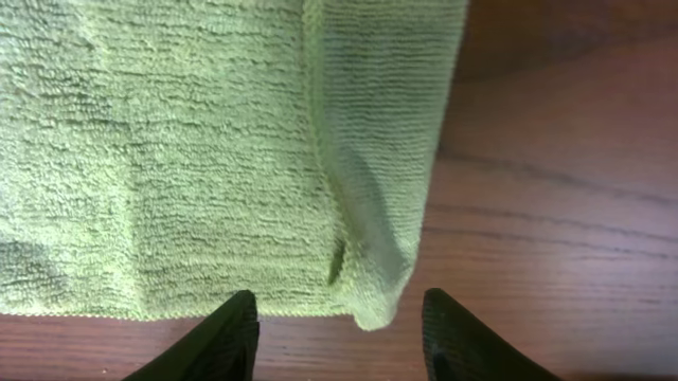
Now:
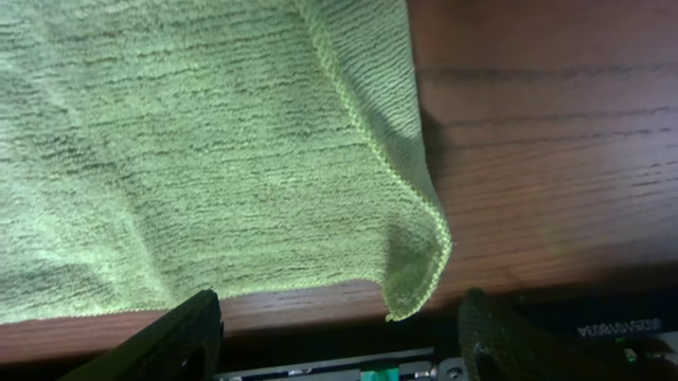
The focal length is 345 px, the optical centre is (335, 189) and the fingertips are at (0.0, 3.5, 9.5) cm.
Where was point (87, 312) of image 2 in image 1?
[20, 310]
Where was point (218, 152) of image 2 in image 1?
[259, 138]
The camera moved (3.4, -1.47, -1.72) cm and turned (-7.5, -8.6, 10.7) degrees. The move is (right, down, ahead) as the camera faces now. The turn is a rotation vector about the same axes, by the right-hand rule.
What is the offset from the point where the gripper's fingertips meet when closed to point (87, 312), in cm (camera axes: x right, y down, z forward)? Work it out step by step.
In image 1: (20, 310)
Lens distortion: small
Corrected for the turn = (20, 310) rotated by (7.5, 8.6, -10.7) degrees = (133, 295)
Disparity in x = 133 - 87 = 46 px
Pixels from centre = 133 - 335 = -202 px
Depth = (focal length · move right - pixels from centre · move ahead) / disparity = (345 · 3.4 - (-202) · (-1.72)) / 46 = (1173 - 347.44) / 46 = 825.56 / 46 = 17.9 cm
Right of the camera ≈ -13.1 cm
Down from the camera ≈ 6.5 cm
From the fingertips = (right, down, depth) - fingertips = (-13.1, 6.5, 17.9) - (0.0, 3.5, 9.5) = (-13.1, 3.0, 8.4) cm
Between the fingers? no
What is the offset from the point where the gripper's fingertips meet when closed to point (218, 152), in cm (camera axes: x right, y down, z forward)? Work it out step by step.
In image 1: (259, 138)
Lens distortion: small
Corrected for the turn = (259, 138) rotated by (7.5, 8.6, -10.7) degrees = (298, 103)
Disparity in x = 298 - 218 = 80 px
Pixels from centre = 298 - 335 = -37 px
Depth = (focal length · move right - pixels from centre · move ahead) / disparity = (345 · 3.4 - (-37) · (-1.72)) / 80 = (1173 - 63.64) / 80 = 1109.36 / 80 = 13.9 cm
Right of the camera = (x - centre x) · depth / focal length = (218 - 335) · 13.9 / 345 = -4.7 cm
Down from the camera = (y - centre y) · depth / focal length = (152 - 189) · 13.9 / 345 = -1.5 cm
From the fingertips = (right, down, depth) - fingertips = (-4.7, -1.5, 13.9) - (0.0, 3.5, 9.5) = (-4.7, -5.0, 4.4) cm
Between the fingers? no
